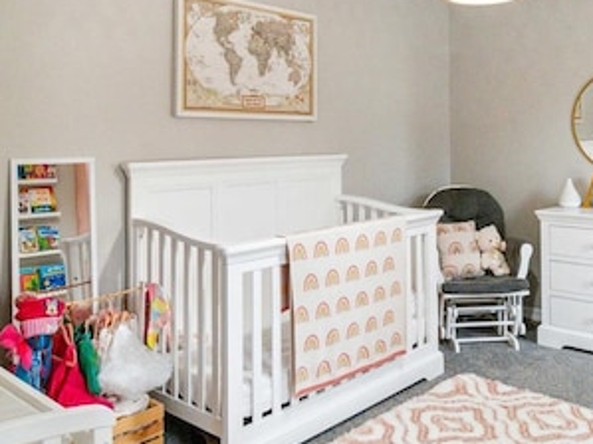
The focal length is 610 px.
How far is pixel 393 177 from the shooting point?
14.2ft

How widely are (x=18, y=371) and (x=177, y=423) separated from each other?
31.2 inches

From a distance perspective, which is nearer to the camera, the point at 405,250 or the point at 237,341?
the point at 237,341

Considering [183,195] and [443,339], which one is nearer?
[183,195]

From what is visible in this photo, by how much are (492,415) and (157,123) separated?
217 cm

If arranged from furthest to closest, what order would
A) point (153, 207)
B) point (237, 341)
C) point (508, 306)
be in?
point (508, 306), point (153, 207), point (237, 341)

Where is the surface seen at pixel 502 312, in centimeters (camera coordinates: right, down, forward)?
(137, 59, 386)

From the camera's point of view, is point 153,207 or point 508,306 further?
point 508,306

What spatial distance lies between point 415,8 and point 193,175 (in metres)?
2.27

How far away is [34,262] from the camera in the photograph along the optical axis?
2780mm

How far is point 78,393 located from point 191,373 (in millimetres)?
425

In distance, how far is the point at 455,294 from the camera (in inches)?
145

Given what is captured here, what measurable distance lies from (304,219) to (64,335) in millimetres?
1590

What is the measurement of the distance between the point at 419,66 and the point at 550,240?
5.39 feet

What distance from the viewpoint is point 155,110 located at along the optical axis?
3.13 metres

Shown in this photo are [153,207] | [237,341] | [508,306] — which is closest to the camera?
[237,341]

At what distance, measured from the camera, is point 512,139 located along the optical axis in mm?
4295

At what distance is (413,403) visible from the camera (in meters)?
2.98

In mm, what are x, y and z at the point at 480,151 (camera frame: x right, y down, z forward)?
(1430, -544, 4508)

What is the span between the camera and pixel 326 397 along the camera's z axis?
280 cm

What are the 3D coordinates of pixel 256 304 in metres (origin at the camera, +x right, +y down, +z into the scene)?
(-0.15, 0.33, 2.52)

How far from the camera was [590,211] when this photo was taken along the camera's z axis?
359 cm

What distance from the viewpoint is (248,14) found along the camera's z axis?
3.41 metres
